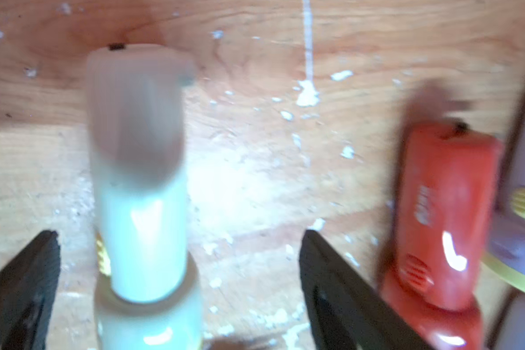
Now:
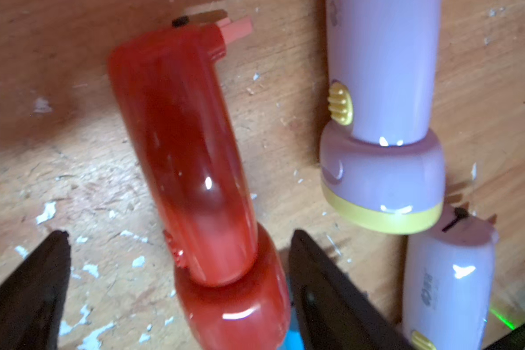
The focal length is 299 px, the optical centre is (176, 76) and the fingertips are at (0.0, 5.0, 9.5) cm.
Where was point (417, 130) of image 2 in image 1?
out of view
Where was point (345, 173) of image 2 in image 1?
[524, 252]
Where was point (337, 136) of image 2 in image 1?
[513, 224]
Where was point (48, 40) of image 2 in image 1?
[370, 112]
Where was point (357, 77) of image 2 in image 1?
out of view
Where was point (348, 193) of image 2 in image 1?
[523, 267]
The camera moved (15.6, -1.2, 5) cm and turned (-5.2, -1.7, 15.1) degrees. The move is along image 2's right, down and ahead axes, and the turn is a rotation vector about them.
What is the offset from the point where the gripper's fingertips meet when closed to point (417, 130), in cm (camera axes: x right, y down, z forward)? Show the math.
Same point in image 1: out of view, so can't triangulate
Depth ≈ 11.7 cm
Right of the camera = (x − centre x) × depth / focal length = (417 − 176) × 11.7 / 299 = 9.4 cm
Down from the camera = (y − centre y) × depth / focal length = (130 − 76) × 11.7 / 299 = 2.1 cm
From the fingertips = (right, down, depth) − fingertips = (9.4, 2.1, 11.7) − (0.0, 5.0, 9.5) = (9.4, -2.9, 2.2) cm
Is that point where the fingertips would close? no
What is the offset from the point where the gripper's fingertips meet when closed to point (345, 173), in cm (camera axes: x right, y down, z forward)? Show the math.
Same point in image 1: (524, 252)
Lens distortion: small
With the camera's turn undone = (524, 252) rotated by (5.2, 1.7, -15.1) degrees = (564, 127)
Disparity in x = 564 − 345 = 219 px
Pixels from centre = 564 − 176 = 388 px
Depth = (focal length × move right − pixels from centre × move ahead) / disparity = (299 × 15.6 − 388 × 5) / 219 = (4664.4 − 1940) / 219 = 2724.4 / 219 = 12.4 cm
Right of the camera ≈ 7.0 cm
Down from the camera ≈ 3.8 cm
From the fingertips = (right, down, depth) − fingertips = (7.0, 3.8, 12.4) − (0.0, 5.0, 9.5) = (7.0, -1.2, 2.9) cm
Is that point where the fingertips would close? no
